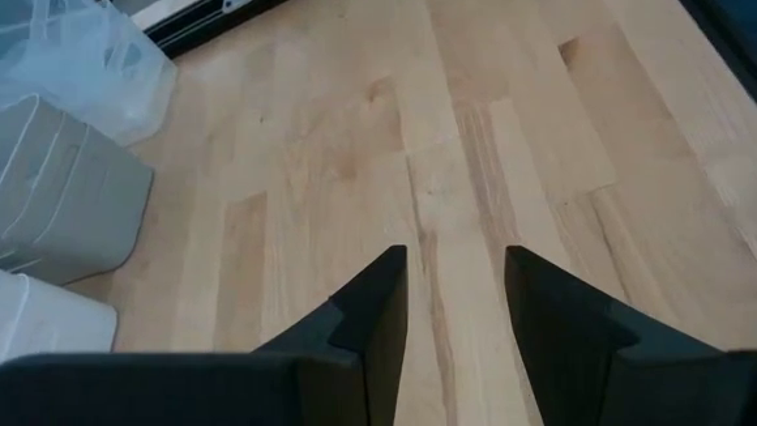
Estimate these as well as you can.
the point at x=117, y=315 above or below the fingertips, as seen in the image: below
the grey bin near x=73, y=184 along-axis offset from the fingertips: 270 mm
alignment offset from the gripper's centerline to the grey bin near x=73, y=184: left: 331 mm / down: 68 mm
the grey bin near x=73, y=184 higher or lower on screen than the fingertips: higher
